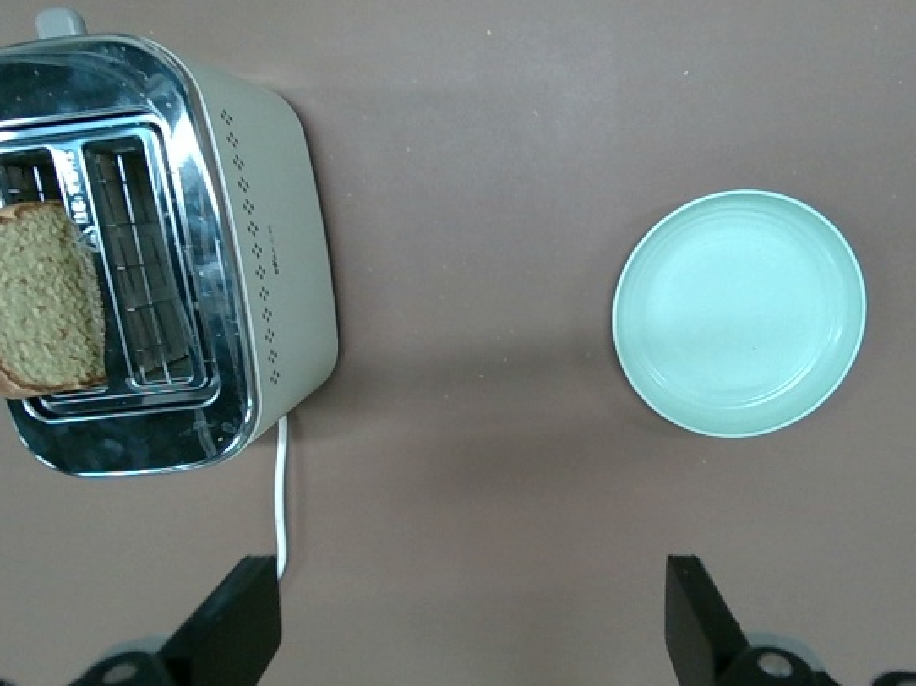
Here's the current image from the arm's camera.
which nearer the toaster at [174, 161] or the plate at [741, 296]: toaster
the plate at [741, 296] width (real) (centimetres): 19.8
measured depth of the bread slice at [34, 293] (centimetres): 35.7
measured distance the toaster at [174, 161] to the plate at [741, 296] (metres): 0.414
